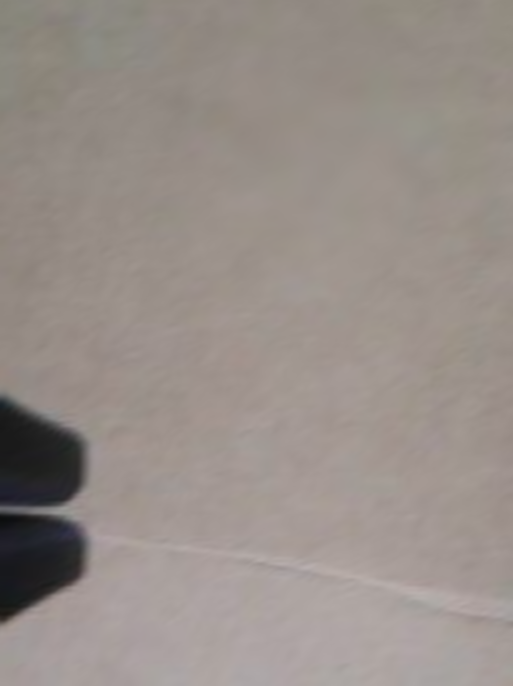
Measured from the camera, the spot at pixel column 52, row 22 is 26.4 centimetres away.
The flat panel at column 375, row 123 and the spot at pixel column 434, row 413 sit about 6.0 centimetres from each other.
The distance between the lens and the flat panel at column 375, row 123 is 27.3 centimetres.
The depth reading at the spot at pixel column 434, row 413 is 26.6 centimetres.
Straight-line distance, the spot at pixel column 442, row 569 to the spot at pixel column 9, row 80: 12.7 centimetres.
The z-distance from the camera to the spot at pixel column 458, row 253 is 27.2 centimetres.
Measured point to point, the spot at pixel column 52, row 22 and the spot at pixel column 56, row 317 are 5.7 centimetres apart.
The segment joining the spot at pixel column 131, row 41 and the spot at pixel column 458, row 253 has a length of 7.7 centimetres.
